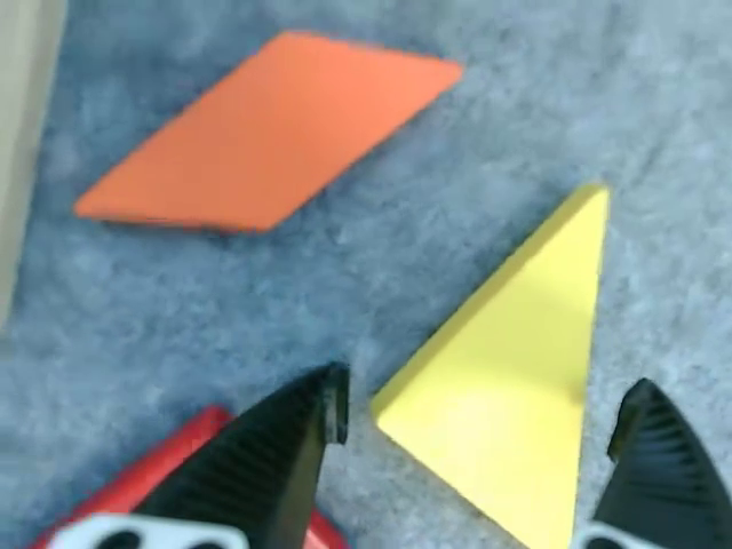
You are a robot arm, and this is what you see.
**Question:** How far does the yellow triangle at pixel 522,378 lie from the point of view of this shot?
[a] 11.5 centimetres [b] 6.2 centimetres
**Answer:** [a]

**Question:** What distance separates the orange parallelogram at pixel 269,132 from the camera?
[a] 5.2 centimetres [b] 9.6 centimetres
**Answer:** [b]

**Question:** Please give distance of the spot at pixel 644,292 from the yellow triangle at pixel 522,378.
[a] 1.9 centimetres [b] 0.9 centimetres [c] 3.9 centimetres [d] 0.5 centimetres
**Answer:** [c]

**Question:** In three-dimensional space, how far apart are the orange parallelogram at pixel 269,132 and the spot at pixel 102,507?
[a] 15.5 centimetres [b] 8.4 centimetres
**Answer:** [b]

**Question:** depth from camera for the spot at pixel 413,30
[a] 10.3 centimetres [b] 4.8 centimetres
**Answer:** [a]

